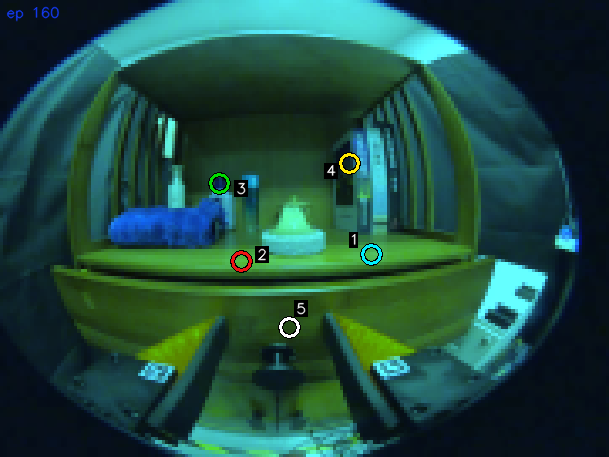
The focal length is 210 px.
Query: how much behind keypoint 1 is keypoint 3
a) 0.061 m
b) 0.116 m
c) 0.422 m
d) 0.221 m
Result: d
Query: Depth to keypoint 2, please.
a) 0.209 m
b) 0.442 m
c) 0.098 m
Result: a
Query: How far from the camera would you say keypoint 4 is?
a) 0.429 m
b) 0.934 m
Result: a
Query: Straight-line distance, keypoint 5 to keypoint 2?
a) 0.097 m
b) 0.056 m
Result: a
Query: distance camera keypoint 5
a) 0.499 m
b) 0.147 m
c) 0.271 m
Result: b
